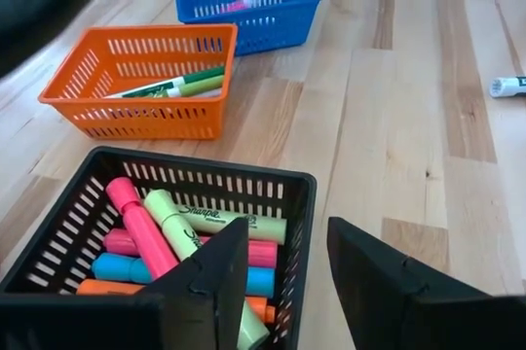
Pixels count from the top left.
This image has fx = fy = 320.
[request] What's the fingertip-to-target distance if the target is the pink highlighter @ [149, 243]?
1) 0.116 m
2) 0.057 m
[reply] 1
[request] Looking at this frame, should the TCP go left to align with the orange tray @ [124, 57]?
1) Yes
2) No
[reply] 1
[request] The orange tray @ [124, 57] relative to the end effector axis, up/down, as seen from the wrist camera?
1) down: 0.062 m
2) up: 0.062 m
[reply] 2
